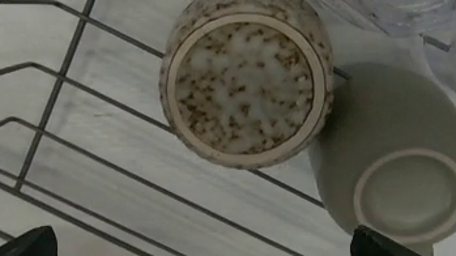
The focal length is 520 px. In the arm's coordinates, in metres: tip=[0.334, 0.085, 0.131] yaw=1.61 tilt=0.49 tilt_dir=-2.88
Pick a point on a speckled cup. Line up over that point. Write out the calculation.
Speckled cup: pixel (247, 67)
Where the gripper would land: (216, 150)
Gap right in the picture ~ 0.010 m
Gap up in the picture ~ 0.032 m
Picture right, in the arm's axes = (cos(yaw), sin(yaw)) = (cos(1.61), sin(1.61)) = (-0.039, 0.999)
Picture up, in the arm's axes = (-sin(yaw), cos(yaw)) = (-0.999, -0.039)
Move = gap right * picture right + gap up * picture up = 0.010 * (-0.039, 0.999) + 0.032 * (-0.999, -0.039) = (-0.032, 0.009) m
Goal = tip + move = (0.334, 0.085) + (-0.032, 0.009) = (0.302, 0.094) m
Distance to move = sqrt((-0.032)**2 + 0.009**2) = 0.033 m
Lined up already (within 0.02 m)? 0.033 >= 0.02, so no
